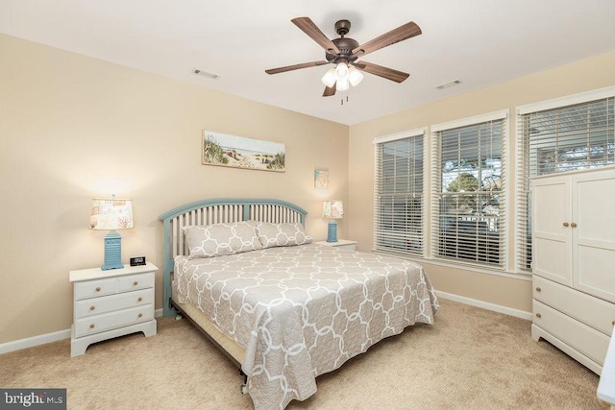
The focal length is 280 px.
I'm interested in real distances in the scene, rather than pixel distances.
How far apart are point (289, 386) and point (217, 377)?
0.67 m

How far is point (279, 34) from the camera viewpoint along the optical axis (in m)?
2.33

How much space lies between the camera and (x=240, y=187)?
374 cm

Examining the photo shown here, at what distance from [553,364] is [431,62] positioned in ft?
9.13

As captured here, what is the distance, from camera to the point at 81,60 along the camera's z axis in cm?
265

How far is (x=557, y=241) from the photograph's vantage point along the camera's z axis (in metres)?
2.37

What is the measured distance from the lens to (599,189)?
80.0 inches

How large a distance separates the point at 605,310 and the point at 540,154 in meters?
1.70

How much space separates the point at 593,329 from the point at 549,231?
0.80 meters

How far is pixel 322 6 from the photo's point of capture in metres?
2.01

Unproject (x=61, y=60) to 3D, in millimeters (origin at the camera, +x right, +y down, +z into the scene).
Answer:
(-2240, -1318, 2566)

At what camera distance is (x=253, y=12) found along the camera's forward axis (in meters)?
2.07

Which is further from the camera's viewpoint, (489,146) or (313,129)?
(313,129)

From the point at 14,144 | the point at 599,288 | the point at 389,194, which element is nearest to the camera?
the point at 599,288

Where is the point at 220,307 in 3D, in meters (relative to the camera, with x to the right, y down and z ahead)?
(-0.62, 0.73, 2.00)

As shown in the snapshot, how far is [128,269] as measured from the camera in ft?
8.46

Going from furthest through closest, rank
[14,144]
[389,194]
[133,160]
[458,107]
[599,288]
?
[389,194]
[458,107]
[133,160]
[14,144]
[599,288]

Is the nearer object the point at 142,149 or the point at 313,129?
the point at 142,149

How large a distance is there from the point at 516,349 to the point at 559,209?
123 cm

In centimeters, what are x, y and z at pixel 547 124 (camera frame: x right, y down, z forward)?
(250, -84, 295)

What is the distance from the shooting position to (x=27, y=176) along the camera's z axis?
7.97 feet

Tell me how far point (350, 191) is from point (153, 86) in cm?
327

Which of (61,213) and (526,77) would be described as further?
(526,77)
